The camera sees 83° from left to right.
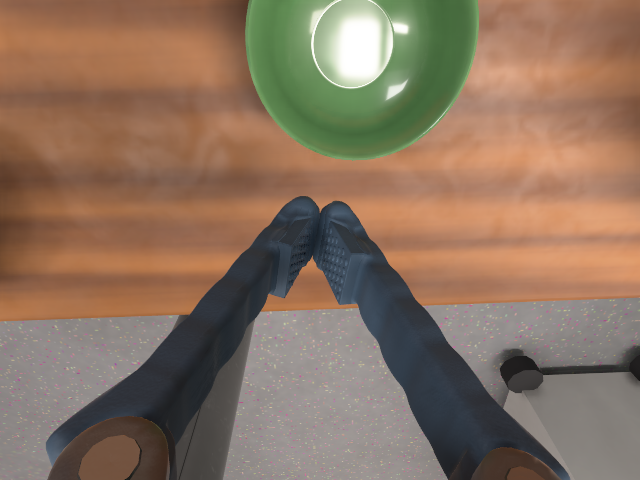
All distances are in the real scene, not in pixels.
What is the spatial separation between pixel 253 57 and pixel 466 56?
0.103 m

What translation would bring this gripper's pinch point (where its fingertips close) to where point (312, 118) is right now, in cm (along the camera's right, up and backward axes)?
(-0.3, 6.6, -3.9)

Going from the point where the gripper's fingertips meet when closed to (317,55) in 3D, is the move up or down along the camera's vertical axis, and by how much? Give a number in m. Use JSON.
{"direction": "up", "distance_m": 0.102}

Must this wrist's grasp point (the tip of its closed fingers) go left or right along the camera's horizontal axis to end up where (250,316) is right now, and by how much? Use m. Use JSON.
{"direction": "left", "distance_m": 0.022}

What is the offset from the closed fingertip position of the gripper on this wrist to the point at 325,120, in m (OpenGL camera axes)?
(0.005, 0.066, -0.043)

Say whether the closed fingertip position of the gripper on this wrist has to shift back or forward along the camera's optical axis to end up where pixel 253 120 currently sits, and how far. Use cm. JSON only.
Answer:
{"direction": "forward", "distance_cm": 6.1}

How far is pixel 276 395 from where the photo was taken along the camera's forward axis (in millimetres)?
1620

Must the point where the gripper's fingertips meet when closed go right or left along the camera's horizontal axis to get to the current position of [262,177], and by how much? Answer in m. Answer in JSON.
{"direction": "left", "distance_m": 0.039}

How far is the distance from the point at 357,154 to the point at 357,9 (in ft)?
0.266

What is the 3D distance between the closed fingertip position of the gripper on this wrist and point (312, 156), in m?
0.090

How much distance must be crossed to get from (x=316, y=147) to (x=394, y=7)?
0.089 metres

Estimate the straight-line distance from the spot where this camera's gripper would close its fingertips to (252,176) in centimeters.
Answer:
10.0

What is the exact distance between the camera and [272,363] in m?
1.519

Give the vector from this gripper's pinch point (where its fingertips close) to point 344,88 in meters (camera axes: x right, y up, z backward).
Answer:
(0.017, 0.086, -0.046)

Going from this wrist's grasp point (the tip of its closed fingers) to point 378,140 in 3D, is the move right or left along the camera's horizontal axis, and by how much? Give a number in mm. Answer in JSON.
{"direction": "right", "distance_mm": 35}

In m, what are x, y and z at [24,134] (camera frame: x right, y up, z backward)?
(-0.194, 0.069, -0.240)

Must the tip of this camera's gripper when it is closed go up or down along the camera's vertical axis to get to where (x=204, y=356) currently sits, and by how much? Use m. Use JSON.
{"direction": "down", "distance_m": 0.035}

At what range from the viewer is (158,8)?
20.6 cm

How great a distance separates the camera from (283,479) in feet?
6.440

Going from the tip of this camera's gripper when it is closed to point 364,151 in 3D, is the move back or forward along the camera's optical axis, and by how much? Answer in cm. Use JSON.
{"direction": "forward", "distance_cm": 2.5}
